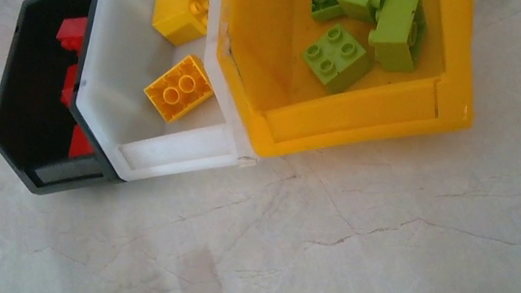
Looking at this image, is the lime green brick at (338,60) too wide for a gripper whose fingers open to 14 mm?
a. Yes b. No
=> a. Yes
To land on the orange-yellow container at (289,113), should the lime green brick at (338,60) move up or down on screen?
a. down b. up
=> a. down
